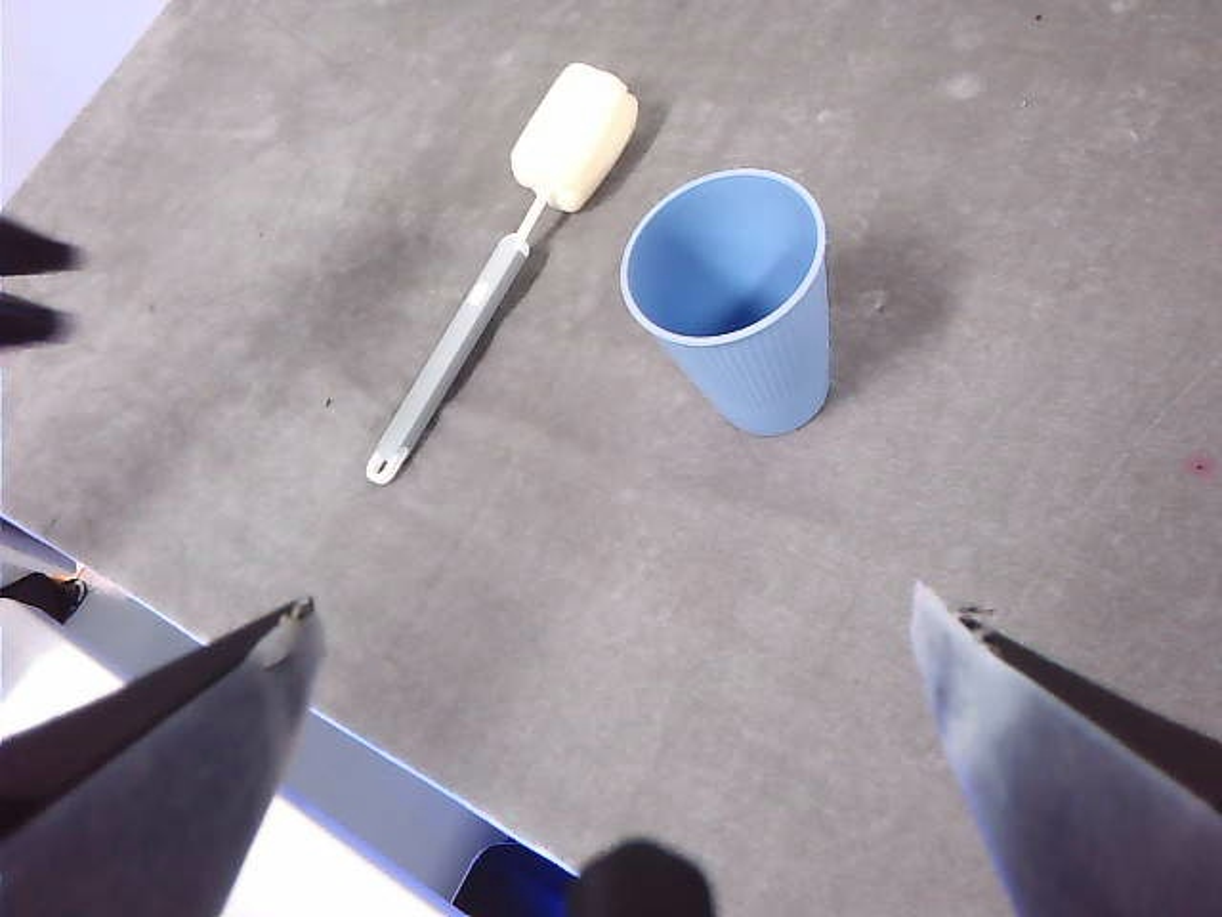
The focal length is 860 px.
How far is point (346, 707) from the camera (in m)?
0.433
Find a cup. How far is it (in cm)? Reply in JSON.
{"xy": [722, 272], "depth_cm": 39.5}
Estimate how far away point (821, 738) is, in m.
0.090
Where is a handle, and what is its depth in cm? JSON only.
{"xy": [478, 310], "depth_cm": 49.7}
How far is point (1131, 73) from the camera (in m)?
0.431
